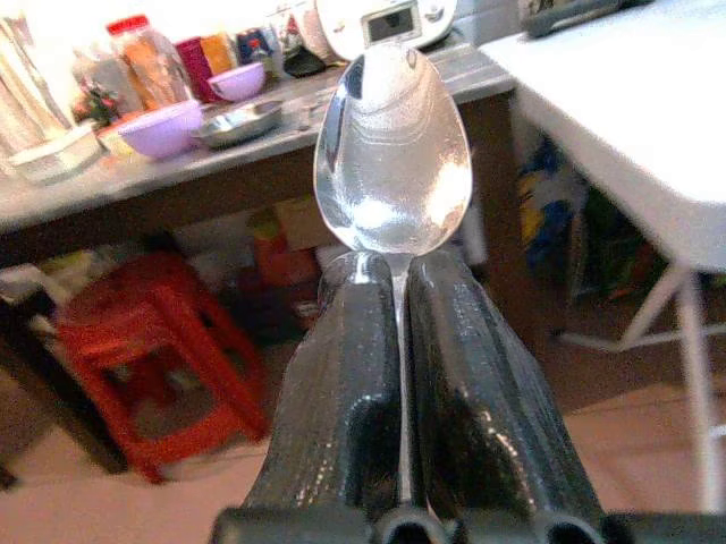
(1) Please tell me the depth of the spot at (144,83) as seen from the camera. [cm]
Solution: 116.8 centimetres
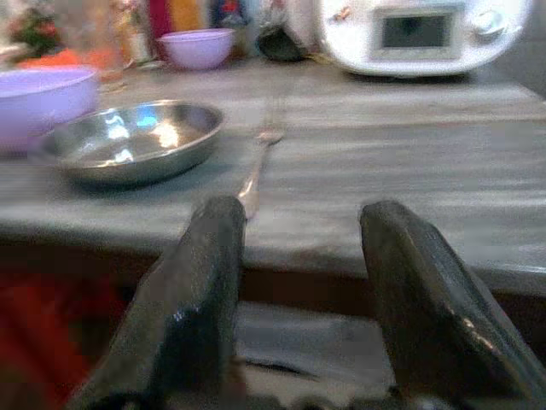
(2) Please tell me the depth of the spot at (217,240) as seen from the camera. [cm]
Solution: 7.1 centimetres
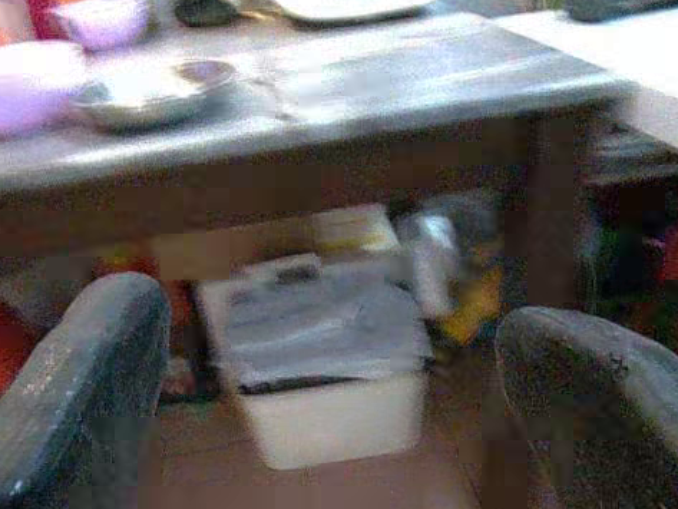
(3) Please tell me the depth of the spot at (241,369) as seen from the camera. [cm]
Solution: 90.9 centimetres
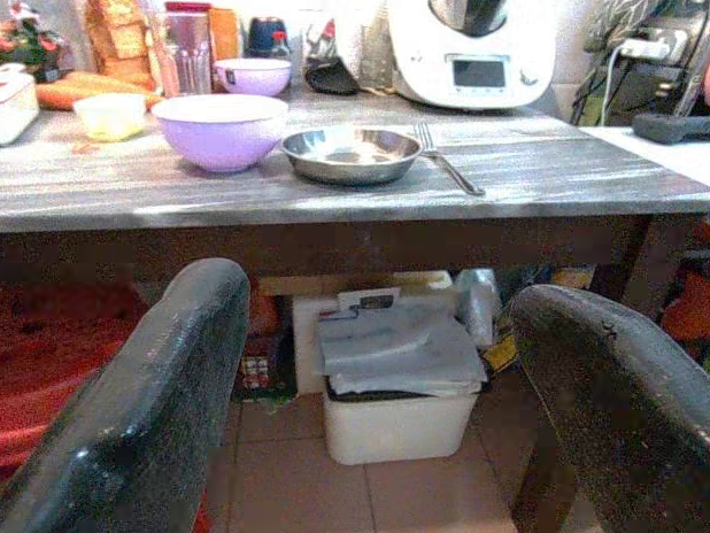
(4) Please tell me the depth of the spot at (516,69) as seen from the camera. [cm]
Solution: 79.3 centimetres
